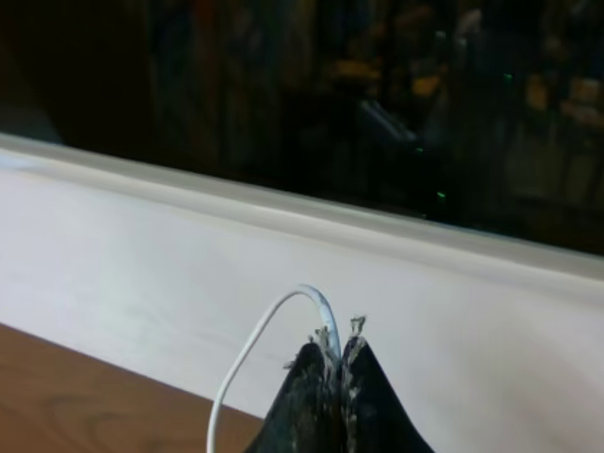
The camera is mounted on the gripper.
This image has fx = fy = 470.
<question>Quick check: how far is point x=558, y=296 from point x=199, y=137?
a. 0.461 m b. 0.227 m c. 0.323 m</question>
<answer>a</answer>
<question>Tell me the distance from the viewpoint to point x=558, y=296.
a. 1.728 m b. 0.890 m c. 0.458 m d. 3.357 m</question>
<answer>c</answer>
<question>What's the range from the camera to point x=40, y=245?
a. 1.345 m b. 0.749 m</question>
<answer>b</answer>
<question>How far is point x=518, y=46 located from point x=190, y=118?
a. 0.390 m b. 0.735 m</question>
<answer>a</answer>
<question>How far off is point x=538, y=2 from whoever took this picture?
a. 0.407 m b. 1.704 m c. 0.832 m d. 3.486 m</question>
<answer>a</answer>
<question>Less than 0.28 m from the camera: is that where point x=334, y=92 is?
a. No b. Yes</question>
<answer>a</answer>
<question>Of the two, point x=518, y=46 and point x=190, y=118, which one is farther back?
a. point x=190, y=118 b. point x=518, y=46</question>
<answer>a</answer>
